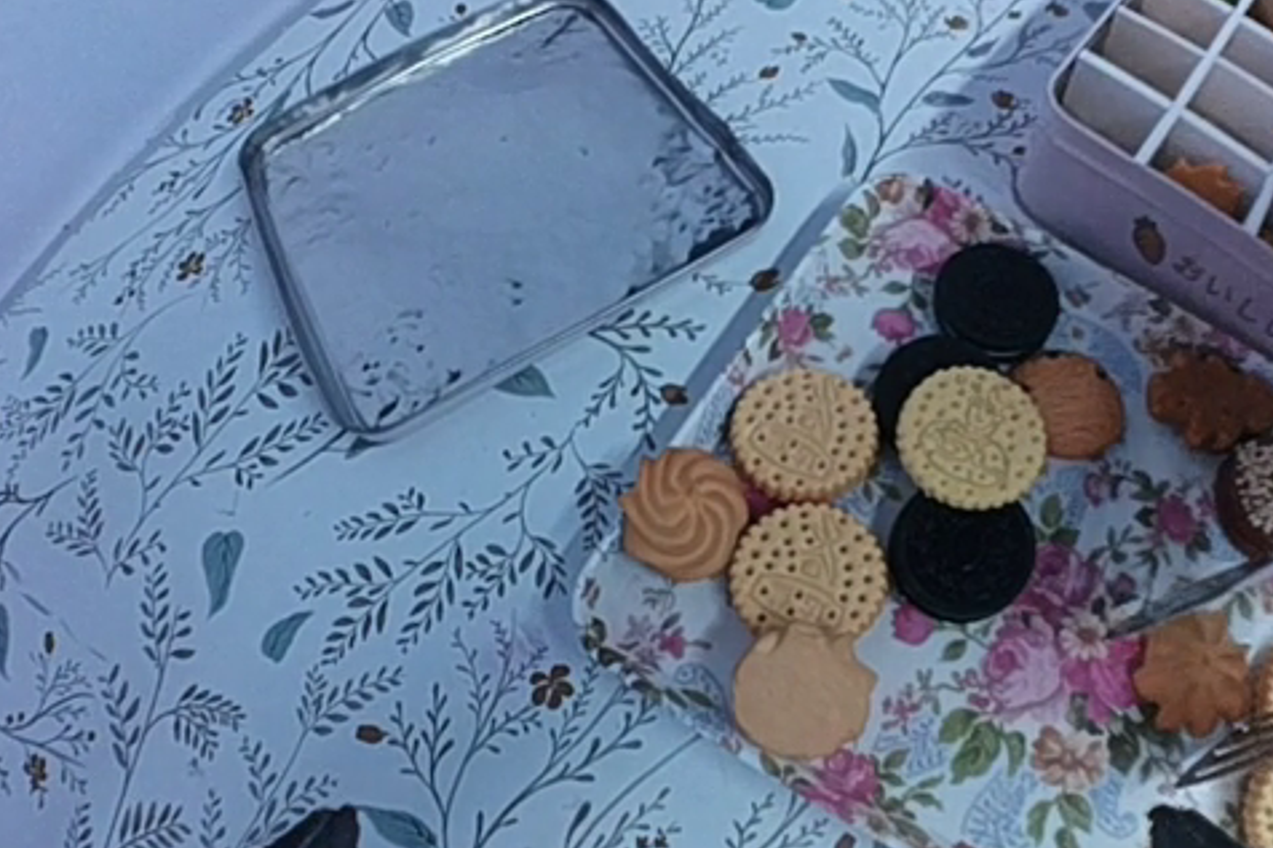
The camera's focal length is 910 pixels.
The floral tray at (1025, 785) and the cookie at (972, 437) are 11 cm apart.
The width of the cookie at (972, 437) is 5 cm.
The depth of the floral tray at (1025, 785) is 25 cm.
